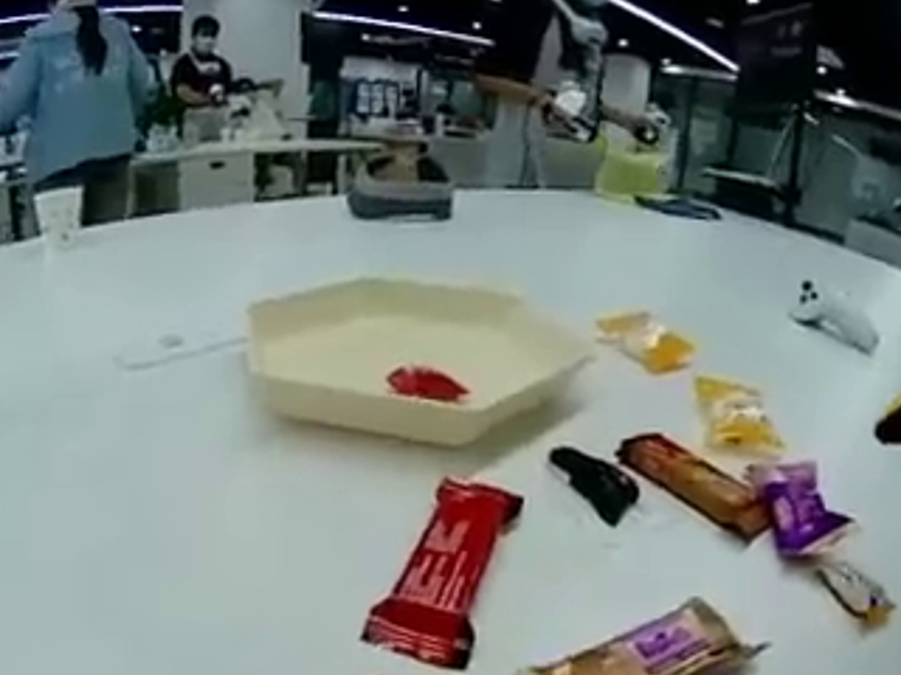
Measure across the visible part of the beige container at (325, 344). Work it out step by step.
Real span ~ 19.3 cm
Edge pixels: (248, 345), (571, 377)
Span in the image = sqrt((571 - 248)**2 + (377 - 345)**2) = 325 px
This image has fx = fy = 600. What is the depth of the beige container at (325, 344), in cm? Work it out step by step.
Depth = focal length * real span / span in the image = 600 * 19.3 / 325 = 35.6 cm
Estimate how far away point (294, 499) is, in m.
0.247
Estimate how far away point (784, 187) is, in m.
1.721
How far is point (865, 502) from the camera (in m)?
0.294
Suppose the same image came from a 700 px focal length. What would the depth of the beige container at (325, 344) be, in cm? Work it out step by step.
Depth = focal length * real span / span in the image = 700 * 19.3 / 325 = 41.6 cm
